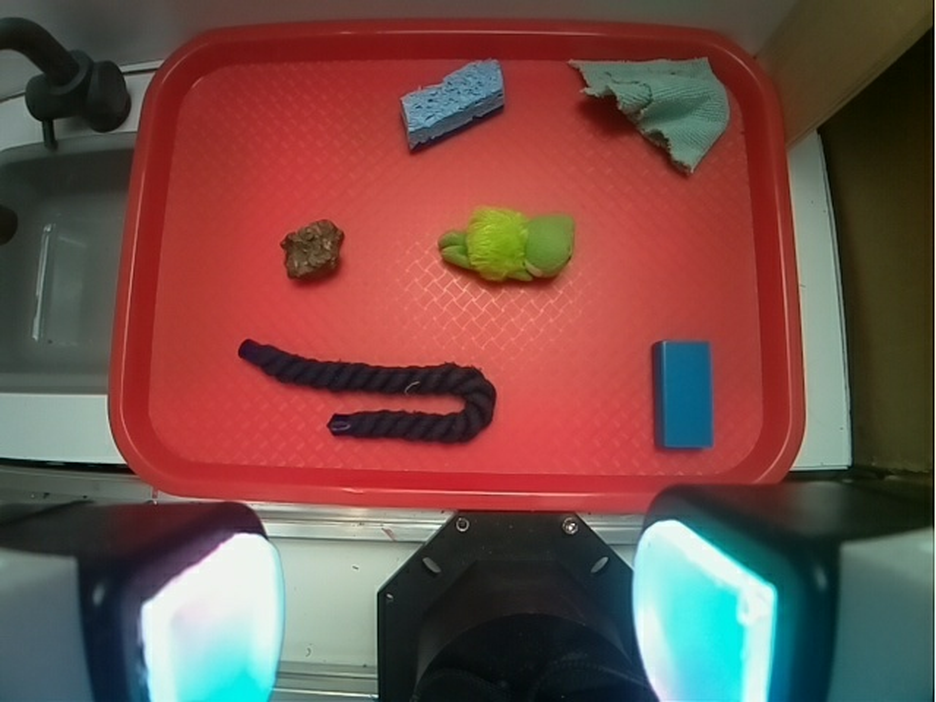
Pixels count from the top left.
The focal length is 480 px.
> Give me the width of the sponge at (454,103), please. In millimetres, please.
30 mm
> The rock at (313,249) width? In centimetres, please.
3.4 cm
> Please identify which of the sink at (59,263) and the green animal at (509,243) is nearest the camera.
the green animal
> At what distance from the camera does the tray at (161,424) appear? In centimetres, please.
29.8 cm
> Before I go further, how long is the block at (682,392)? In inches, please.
2.5 in
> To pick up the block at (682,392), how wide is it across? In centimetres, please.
3.4 cm
